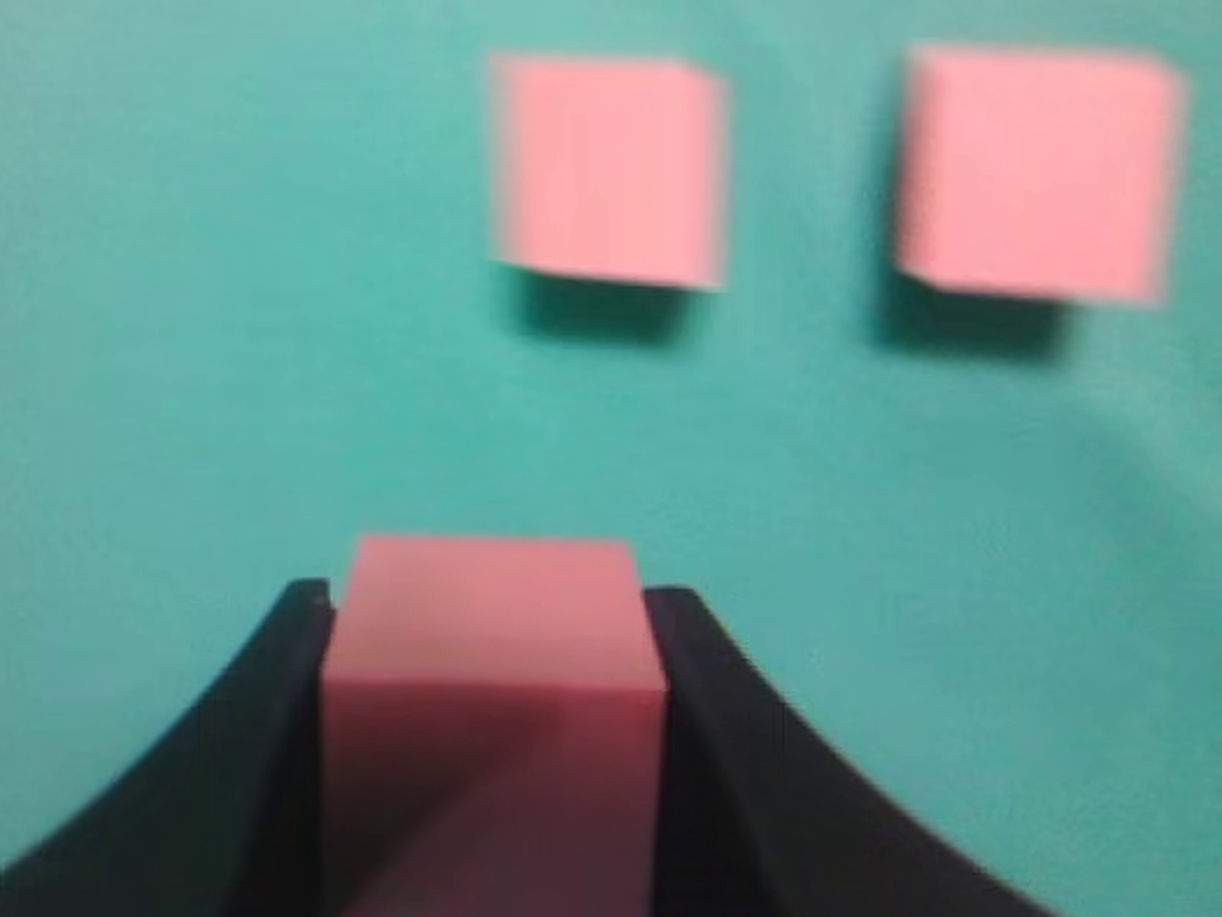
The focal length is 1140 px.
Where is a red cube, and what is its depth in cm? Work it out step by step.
Location: (489, 711)
Edge pixels: (322, 734), (662, 734)
Size in the image = 662 - 322 = 340 px
True size ≈ 2.9 cm
Distance from the camera = focal length · true size / size in the image = 1140 · 2.9 / 340 = 9.7 cm
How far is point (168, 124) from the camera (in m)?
0.208
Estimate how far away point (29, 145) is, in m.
0.214
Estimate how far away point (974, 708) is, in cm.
20.3
